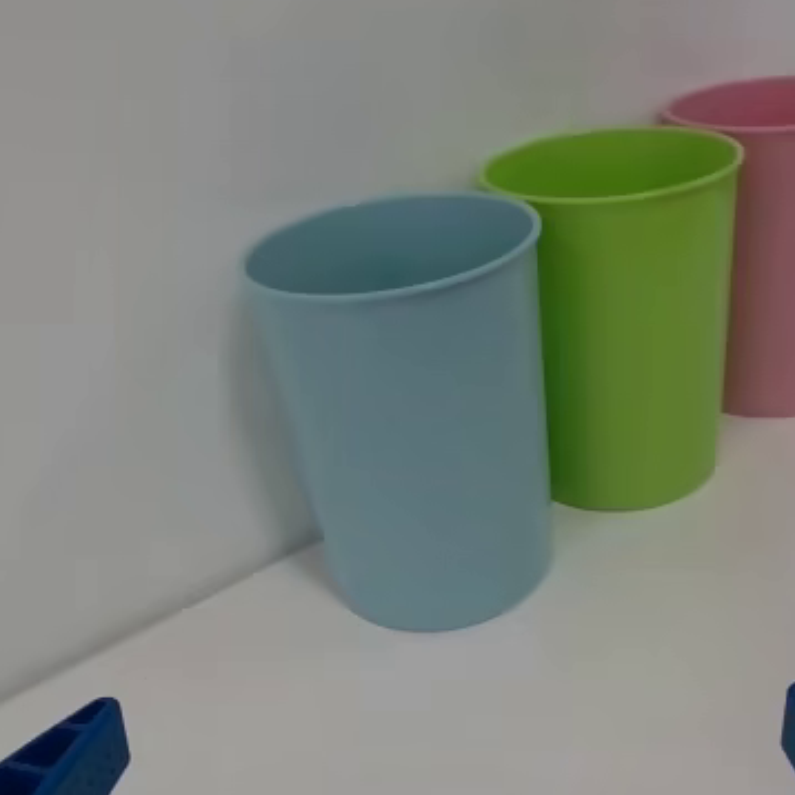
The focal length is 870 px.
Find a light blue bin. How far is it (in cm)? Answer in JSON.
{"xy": [409, 374], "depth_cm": 43.9}
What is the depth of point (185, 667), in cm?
54.4
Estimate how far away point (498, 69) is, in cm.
56.9
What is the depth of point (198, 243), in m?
0.501
